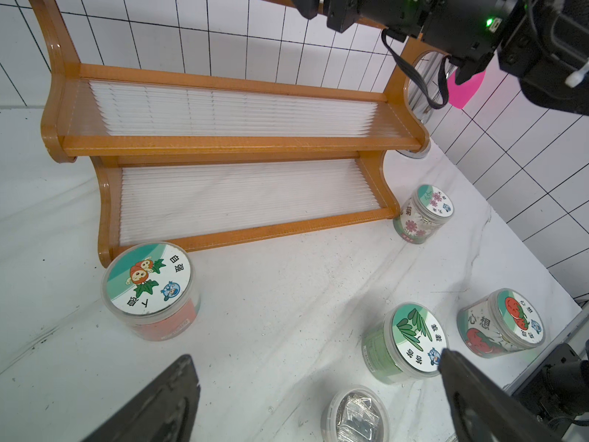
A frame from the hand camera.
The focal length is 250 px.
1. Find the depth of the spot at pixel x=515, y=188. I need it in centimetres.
61.9 cm
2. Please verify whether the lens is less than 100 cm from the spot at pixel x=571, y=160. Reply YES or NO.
YES
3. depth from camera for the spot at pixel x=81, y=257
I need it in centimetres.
34.3 cm
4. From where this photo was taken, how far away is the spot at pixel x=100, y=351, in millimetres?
295 mm
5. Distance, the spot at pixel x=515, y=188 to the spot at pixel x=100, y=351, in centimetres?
89.7 cm
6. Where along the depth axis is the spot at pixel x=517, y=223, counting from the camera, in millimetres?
632 mm
